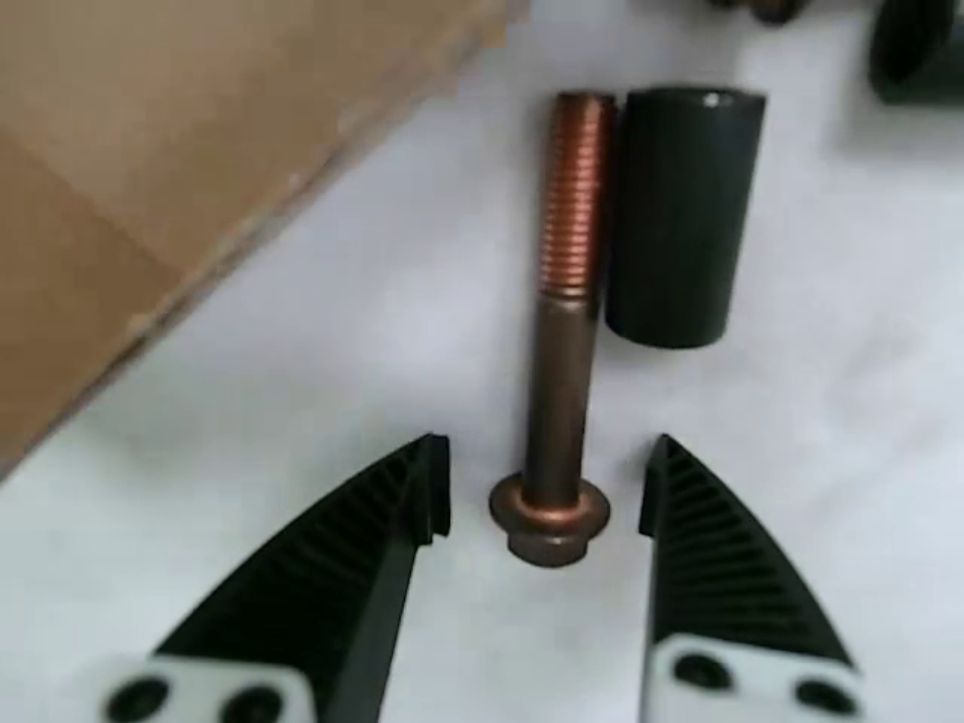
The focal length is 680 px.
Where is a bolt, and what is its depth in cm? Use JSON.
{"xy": [558, 378], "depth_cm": 12.1}
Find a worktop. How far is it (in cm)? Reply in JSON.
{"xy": [844, 378], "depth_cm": 12.7}
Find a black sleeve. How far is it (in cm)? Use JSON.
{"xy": [686, 211], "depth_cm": 10.3}
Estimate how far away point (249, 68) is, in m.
0.109
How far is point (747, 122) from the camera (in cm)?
9.8
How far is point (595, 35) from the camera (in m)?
0.105
